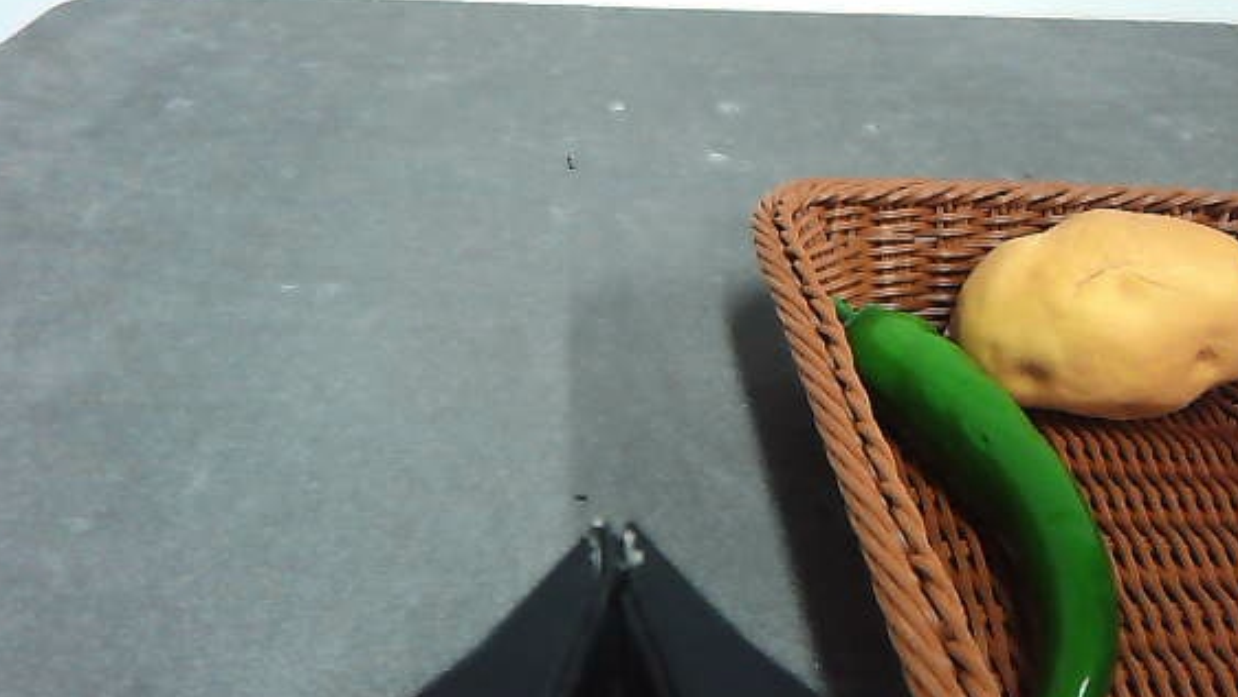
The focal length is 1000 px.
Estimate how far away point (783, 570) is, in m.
0.282
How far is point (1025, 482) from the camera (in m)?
0.260
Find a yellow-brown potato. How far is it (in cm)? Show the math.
Position in the image: (1113, 315)
Endpoints: (1099, 414), (1123, 211)
Apparent size = √((1123 - 1099)² + (414 - 211)²) = 204 px
True size ≈ 6.4 cm
Distance = focal length × true size / apparent size = 1000 × 6.4 / 204 = 31.4 cm
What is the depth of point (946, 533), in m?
0.282
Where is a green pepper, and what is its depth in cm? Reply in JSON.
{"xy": [946, 410], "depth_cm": 28.5}
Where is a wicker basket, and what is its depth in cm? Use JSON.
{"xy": [1197, 487], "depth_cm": 30.0}
